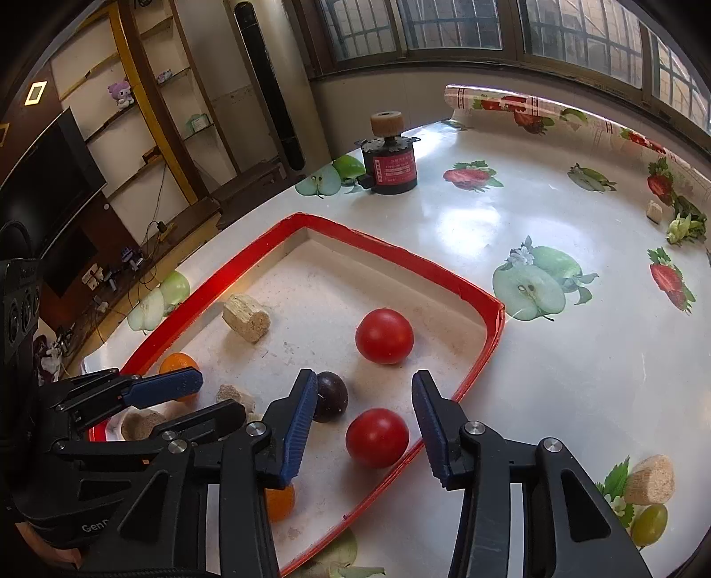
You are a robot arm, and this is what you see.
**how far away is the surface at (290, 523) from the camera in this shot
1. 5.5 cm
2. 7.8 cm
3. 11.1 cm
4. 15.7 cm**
3.

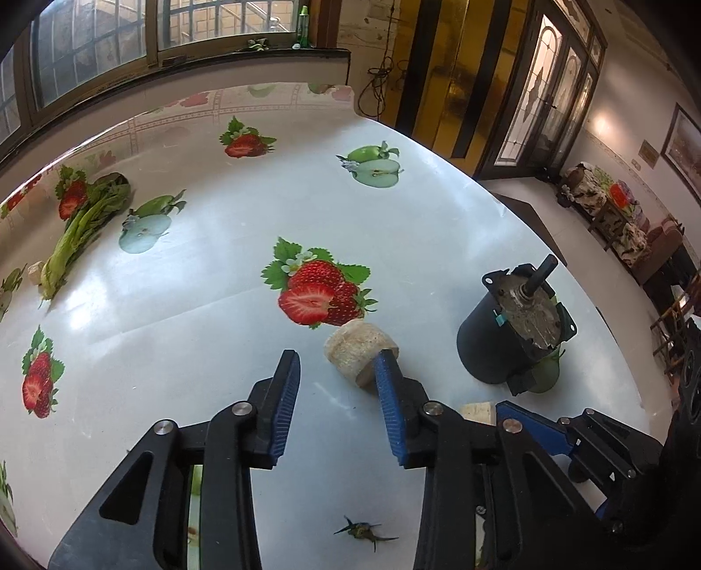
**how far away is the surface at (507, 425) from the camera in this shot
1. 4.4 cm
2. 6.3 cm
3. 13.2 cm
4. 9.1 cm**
2.

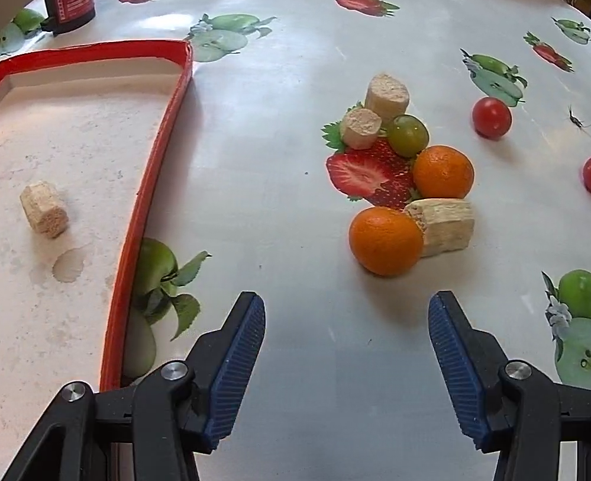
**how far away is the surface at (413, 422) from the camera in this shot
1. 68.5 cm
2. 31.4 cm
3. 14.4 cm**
3.

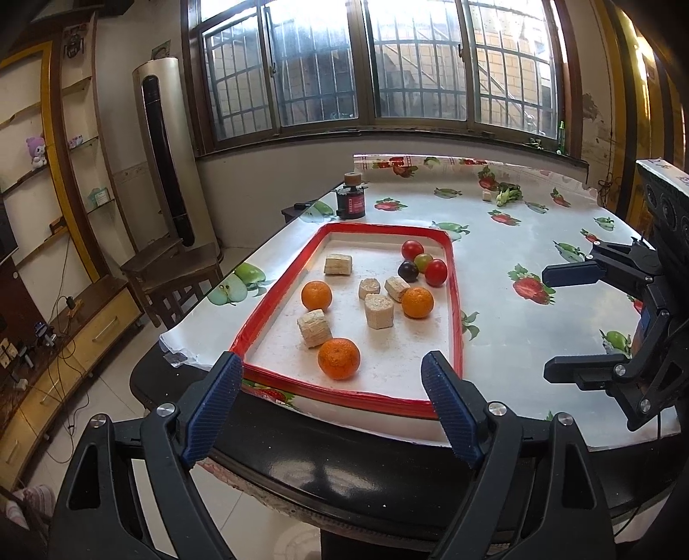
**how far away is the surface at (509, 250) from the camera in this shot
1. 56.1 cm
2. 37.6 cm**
2.

